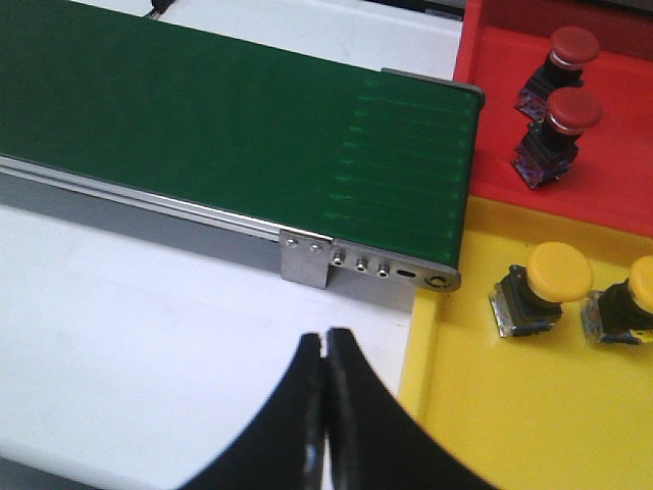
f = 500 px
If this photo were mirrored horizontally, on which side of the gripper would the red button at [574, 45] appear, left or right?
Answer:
left
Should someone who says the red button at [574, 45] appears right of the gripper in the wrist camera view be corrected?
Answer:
no
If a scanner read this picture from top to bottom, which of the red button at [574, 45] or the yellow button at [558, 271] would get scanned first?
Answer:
the red button
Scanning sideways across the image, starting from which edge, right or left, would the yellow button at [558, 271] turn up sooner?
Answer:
right
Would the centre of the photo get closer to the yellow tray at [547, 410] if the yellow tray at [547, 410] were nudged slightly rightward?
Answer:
no
